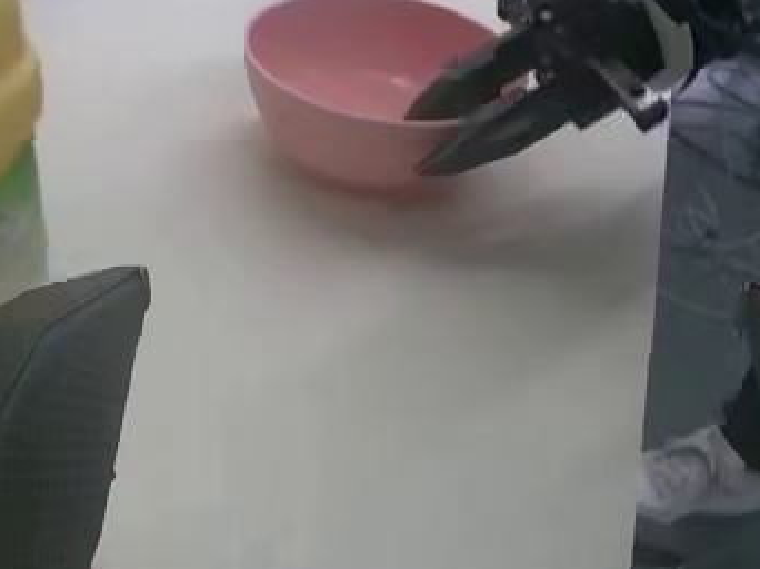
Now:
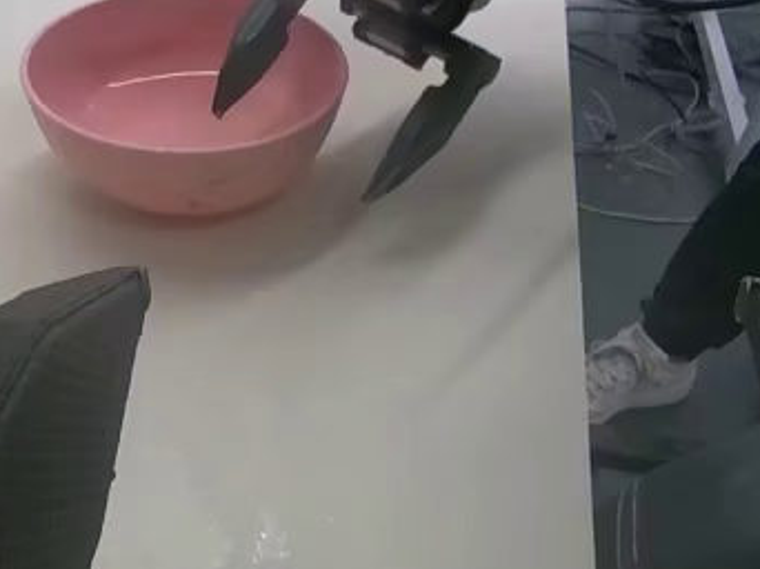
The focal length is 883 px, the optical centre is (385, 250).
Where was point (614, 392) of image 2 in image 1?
[683, 492]
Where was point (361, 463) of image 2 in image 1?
[404, 485]
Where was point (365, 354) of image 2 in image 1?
[425, 380]
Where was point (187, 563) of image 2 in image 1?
[213, 553]
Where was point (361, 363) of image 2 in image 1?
[419, 388]
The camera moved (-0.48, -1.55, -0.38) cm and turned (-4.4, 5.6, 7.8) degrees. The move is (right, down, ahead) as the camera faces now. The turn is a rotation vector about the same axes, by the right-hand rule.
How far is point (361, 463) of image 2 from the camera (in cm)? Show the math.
Match in image 1: (404, 485)
Lens distortion: small
With the camera's turn undone = (404, 485) rotated by (4.4, -5.6, -7.8) degrees = (345, 415)
Parallax in y = 415 − 463 = -48 px
Pixels from centre = 415 − 250 = 165 px
Depth = (focal length × move down − pixels from centre × move ahead) / parallax = (883 × (-1.55) − 165 × (-0.38)) / (-48) = (-1368.65 − (-62.7)) / (-48) = -1305.95 / (-48) = 27.2 cm
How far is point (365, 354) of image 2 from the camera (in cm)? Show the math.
Match in image 1: (425, 380)
Lens distortion: small
With the camera's turn undone = (425, 380) rotated by (4.4, -5.6, -7.8) degrees = (351, 311)
Parallax in y = 311 − 354 = -43 px
Pixels from centre = 311 − 250 = 61 px
Depth = (focal length × move down − pixels from centre × move ahead) / parallax = (883 × (-1.55) − 61 × (-0.38)) / (-43) = (-1368.65 − (-23.18)) / (-43) = -1345.47 / (-43) = 31.3 cm
